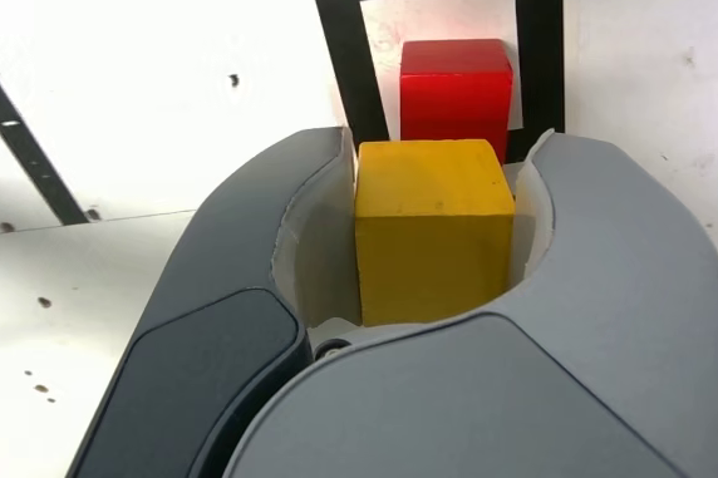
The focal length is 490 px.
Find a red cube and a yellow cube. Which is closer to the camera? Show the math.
Red cube: pixel (456, 95), depth ~ 17.8 cm
Yellow cube: pixel (433, 240), depth ~ 11.9 cm
Compare the depths: 11.9 < 17.8
Answer: yellow cube
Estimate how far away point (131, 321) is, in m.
0.338
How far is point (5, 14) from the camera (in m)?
0.225
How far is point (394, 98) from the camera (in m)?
0.224
